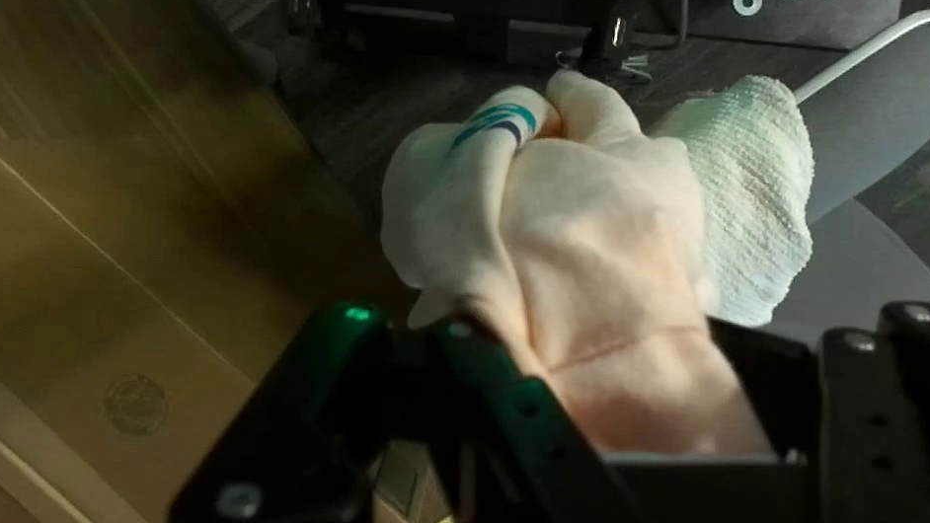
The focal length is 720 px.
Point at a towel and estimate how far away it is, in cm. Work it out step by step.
Position in the image: (741, 130)
Endpoints: (715, 95), (782, 298)
Apparent size = √((782 − 715)² + (298 − 95)²) = 214 px
True size ≈ 13.5 cm
Distance from the camera = focal length × true size / apparent size = 720 × 13.5 / 214 = 45.4 cm
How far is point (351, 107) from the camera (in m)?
1.538
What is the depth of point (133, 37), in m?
0.819
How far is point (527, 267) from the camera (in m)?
0.133
